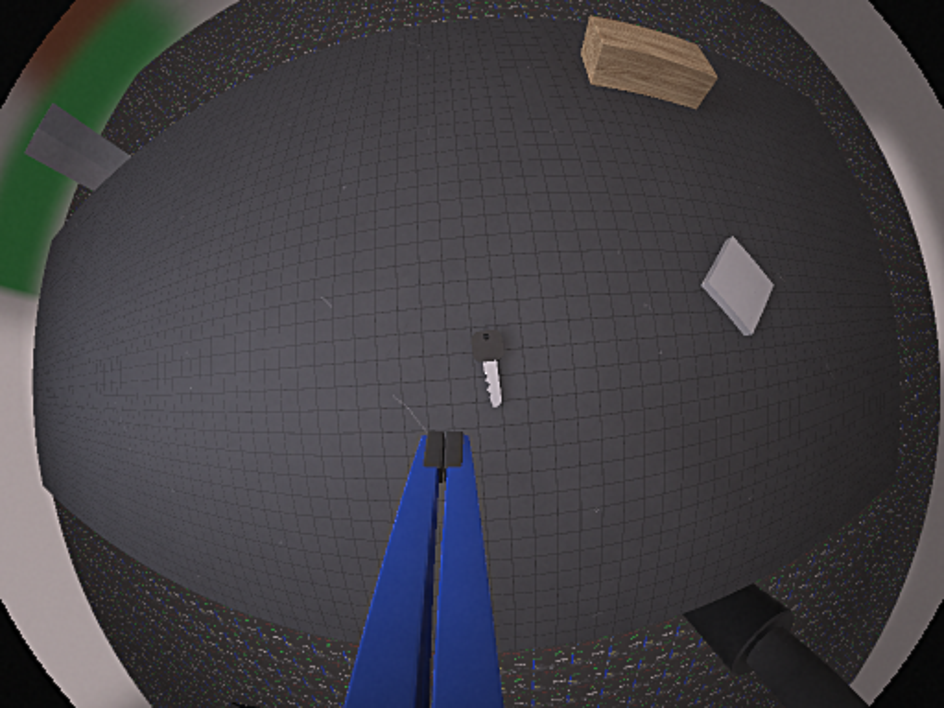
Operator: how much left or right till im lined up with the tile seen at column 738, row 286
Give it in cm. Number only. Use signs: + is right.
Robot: +21.1
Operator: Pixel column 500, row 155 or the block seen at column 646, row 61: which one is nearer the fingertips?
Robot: pixel column 500, row 155
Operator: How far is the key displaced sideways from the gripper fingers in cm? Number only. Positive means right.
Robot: +2.1
